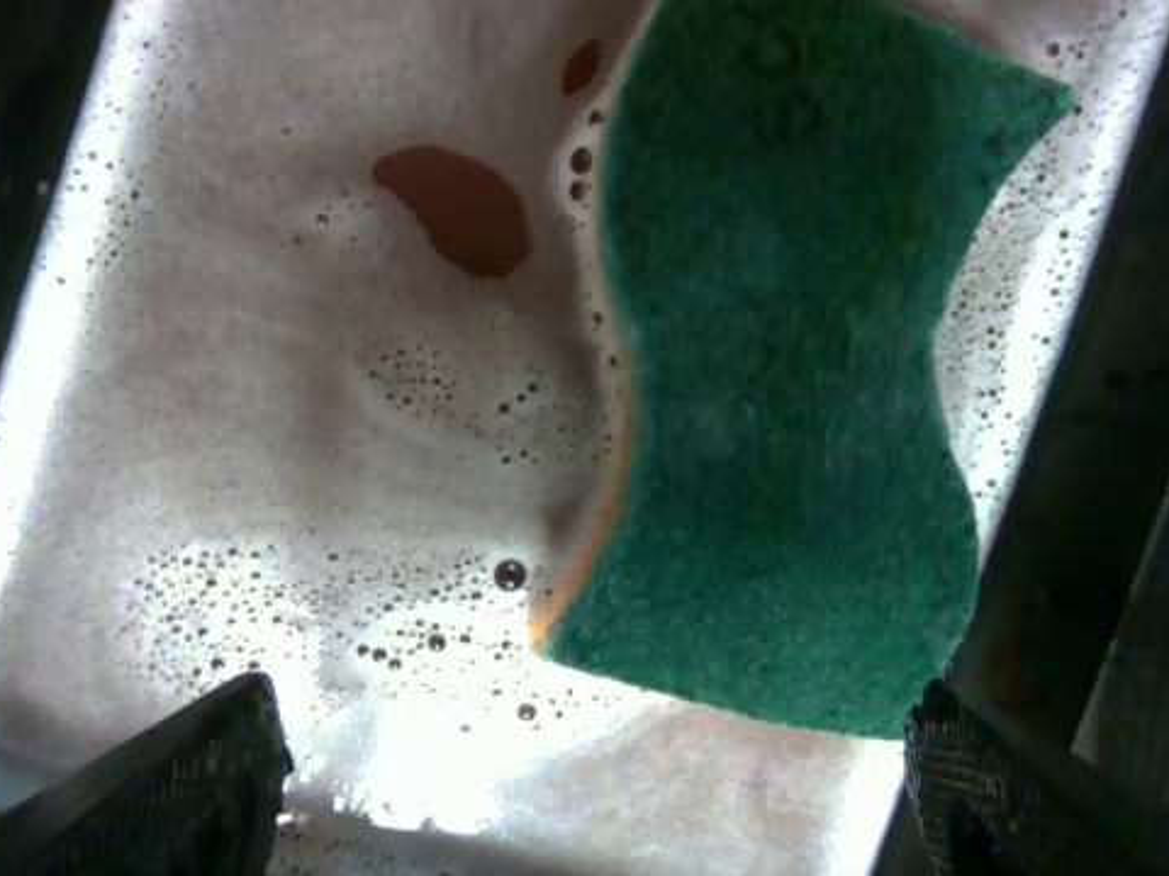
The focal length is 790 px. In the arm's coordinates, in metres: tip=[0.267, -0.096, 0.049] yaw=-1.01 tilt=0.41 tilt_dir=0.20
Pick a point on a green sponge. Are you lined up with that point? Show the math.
Green sponge: pixel (821, 135)
Going straight down, the gripper lands at: (563, 640)
Gap right in the picture ≈ 0.038 m
Gap up in the picture ≈ 0.077 m
Picture right, in the arm's axes = (cos(yaw), sin(yaw)) = (cos(-1.01), sin(-1.01)) = (0.532, -0.847)
Picture up, in the arm's axes = (-sin(yaw), cos(yaw)) = (0.847, 0.532)
Move = gap right · picture right + gap up · picture up = 0.038 · (0.532, -0.847) + 0.077 · (0.847, 0.532) = (0.085, 0.009) m
Target = tip + move = (0.267, -0.096) + (0.085, 0.009) = (0.352, -0.087) m
Length of the move = √(0.085² + 0.009²) = 0.085 m
Lined up (within 0.02 m)? 0.085 ≥ 0.02, so no
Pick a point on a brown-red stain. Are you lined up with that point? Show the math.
Brown-red stain: pixel (449, 186)
Going straight down, the gripper lands at: (563, 640)
Gap right in the picture ≈ -0.018 m
Gap up in the picture ≈ 0.073 m
Picture right, in the arm's axes = (cos(yaw), sin(yaw)) = (cos(-1.01), sin(-1.01)) = (0.532, -0.847)
Picture up, in the arm's axes = (-sin(yaw), cos(yaw)) = (0.847, 0.532)
Move = gap right · picture right + gap up · picture up = -0.018 · (0.532, -0.847) + 0.073 · (0.847, 0.532) = (0.052, 0.054) m
Target = tip + move = (0.267, -0.096) + (0.052, 0.054) = (0.319, -0.042) m
Length of the move = √(0.052² + 0.054²) = 0.075 m
Lined up (within 0.02 m)? 0.075 ≥ 0.02, so no
